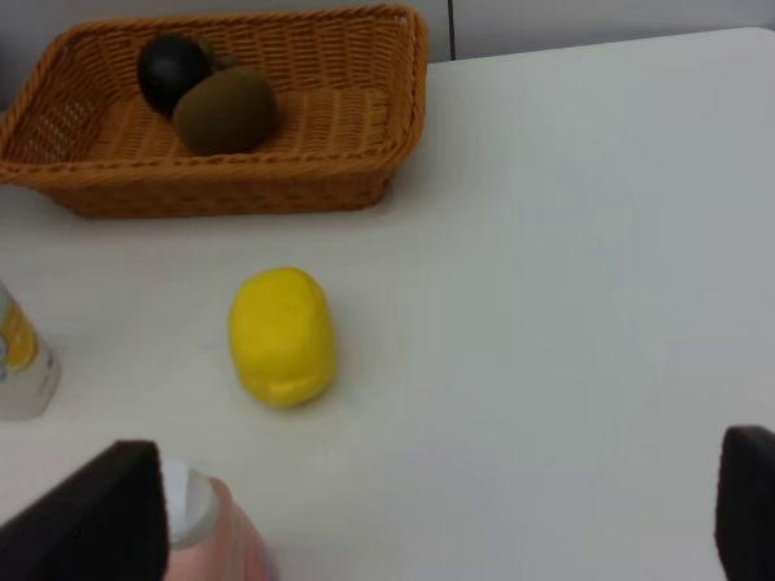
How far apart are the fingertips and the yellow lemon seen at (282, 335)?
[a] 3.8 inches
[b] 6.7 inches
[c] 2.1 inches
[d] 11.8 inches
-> [d]
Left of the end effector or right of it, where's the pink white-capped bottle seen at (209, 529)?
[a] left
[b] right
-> [a]
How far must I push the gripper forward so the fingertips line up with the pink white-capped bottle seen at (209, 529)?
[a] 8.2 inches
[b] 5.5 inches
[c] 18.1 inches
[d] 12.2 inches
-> [b]
